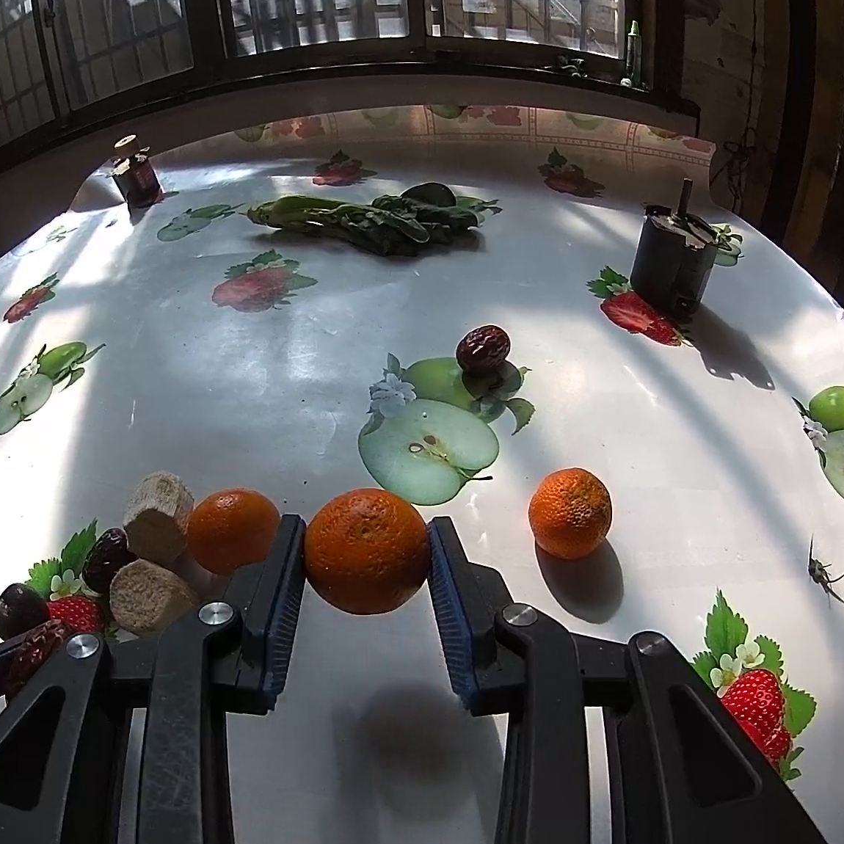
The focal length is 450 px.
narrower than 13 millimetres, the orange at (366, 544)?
no

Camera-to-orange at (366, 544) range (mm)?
approx. 103 millimetres

